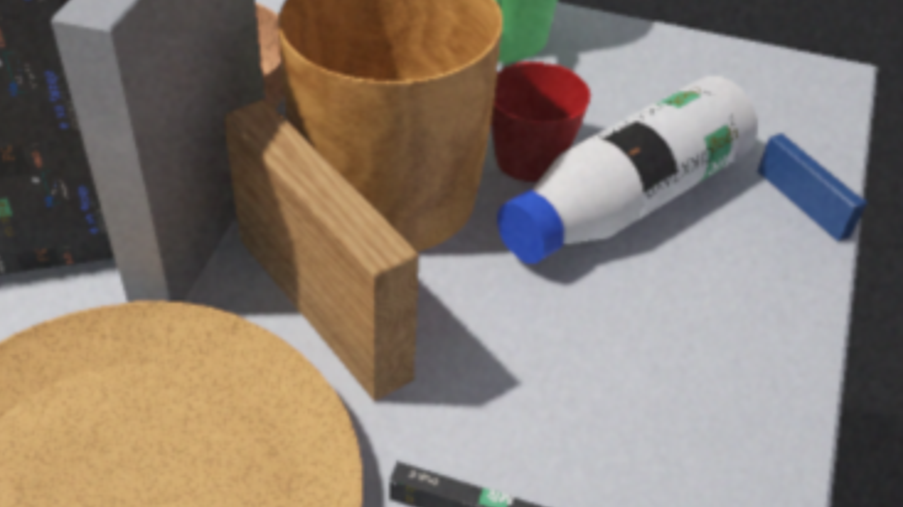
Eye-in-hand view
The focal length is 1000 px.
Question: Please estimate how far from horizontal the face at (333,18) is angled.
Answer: 90 degrees.

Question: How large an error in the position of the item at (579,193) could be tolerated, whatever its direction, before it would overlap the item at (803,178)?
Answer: 0.6 centimetres.

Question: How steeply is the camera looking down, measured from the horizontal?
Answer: 45 degrees.

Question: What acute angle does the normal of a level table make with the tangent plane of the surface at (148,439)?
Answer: 90 degrees.

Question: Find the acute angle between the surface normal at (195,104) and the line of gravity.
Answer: 90 degrees.

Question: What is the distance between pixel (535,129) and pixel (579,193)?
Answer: 4.5 centimetres.

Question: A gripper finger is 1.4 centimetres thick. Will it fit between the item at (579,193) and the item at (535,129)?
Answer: No.

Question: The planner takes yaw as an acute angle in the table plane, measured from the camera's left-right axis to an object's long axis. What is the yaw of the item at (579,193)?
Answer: 41 degrees.

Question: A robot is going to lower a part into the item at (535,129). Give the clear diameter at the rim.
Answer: 4.7 centimetres.

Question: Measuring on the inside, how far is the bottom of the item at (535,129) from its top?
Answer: 4.0 centimetres.

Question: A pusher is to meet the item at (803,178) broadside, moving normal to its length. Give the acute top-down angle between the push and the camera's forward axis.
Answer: 61 degrees.

